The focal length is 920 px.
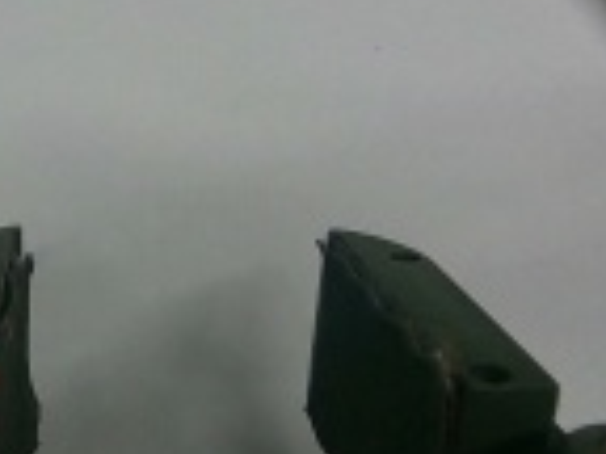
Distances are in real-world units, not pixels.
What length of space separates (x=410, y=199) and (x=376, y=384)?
0.059 metres

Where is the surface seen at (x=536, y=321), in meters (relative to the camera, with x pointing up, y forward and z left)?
(-0.013, 0.137, -0.031)

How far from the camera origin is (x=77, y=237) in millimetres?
126

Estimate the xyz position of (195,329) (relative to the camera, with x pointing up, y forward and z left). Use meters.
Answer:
(-0.014, 0.124, 0.015)

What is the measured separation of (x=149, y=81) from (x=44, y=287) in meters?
0.039

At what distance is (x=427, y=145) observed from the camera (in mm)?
148

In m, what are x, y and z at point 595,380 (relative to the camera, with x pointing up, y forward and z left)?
(-0.021, 0.134, -0.038)

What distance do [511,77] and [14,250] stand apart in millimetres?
94

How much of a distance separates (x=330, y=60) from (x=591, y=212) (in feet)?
0.147

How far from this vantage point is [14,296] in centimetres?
8.5

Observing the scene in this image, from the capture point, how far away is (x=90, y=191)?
5.13 inches

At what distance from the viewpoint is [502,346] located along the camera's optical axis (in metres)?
0.081

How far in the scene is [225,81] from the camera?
14.5cm

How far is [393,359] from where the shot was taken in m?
0.083

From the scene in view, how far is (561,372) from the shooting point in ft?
0.439

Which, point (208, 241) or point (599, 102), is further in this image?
point (599, 102)

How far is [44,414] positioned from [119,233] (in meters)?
0.029

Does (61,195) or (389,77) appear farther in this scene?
(389,77)

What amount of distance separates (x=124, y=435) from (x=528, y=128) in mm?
80

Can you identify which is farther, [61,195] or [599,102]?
[599,102]

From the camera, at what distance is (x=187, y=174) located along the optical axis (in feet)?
0.444
